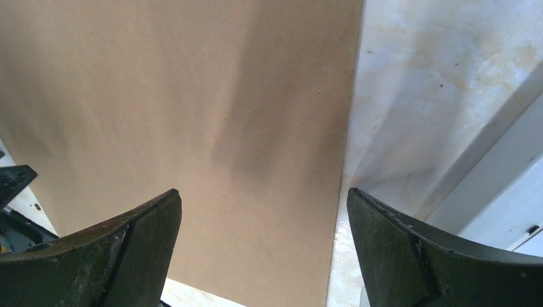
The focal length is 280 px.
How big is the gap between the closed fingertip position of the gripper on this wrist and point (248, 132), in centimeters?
3.4

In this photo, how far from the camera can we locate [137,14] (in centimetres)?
13.8

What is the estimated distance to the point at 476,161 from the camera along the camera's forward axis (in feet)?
0.387

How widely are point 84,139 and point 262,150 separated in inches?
5.73

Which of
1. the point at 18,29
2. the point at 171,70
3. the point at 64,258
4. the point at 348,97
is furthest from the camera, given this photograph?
the point at 18,29

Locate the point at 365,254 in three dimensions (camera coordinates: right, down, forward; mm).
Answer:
(42, 44, 123)

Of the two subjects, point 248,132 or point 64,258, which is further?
point 248,132

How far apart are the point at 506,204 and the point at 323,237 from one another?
9.6 centimetres

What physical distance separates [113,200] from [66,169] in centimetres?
5.0

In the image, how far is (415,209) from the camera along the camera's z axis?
140mm

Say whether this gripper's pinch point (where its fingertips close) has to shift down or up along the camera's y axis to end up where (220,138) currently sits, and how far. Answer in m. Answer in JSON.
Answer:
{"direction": "up", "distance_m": 0.030}

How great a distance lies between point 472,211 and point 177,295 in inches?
11.08

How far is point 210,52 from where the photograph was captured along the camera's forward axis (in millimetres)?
135

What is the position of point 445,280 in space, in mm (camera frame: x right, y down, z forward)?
(42, 31, 67)

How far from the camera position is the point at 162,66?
149mm

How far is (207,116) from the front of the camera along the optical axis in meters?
0.155

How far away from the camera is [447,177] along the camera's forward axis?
12.6 centimetres

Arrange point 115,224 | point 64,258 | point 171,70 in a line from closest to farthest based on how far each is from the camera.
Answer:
point 64,258 → point 115,224 → point 171,70

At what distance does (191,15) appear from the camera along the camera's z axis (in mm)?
129

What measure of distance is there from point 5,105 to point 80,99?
0.093 meters

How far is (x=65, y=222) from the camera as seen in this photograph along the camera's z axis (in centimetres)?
29.1

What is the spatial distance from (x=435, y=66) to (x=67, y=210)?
331 millimetres

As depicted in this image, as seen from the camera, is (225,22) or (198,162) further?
(198,162)

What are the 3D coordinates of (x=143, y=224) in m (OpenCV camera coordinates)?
(-0.047, 0.025, 0.101)

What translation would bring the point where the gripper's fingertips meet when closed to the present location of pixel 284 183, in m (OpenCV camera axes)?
(0.011, -0.004, 0.011)

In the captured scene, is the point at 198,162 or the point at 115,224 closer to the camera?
the point at 115,224

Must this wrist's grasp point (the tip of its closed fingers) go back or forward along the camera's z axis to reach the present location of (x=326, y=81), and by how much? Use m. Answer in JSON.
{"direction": "back", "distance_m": 0.026}
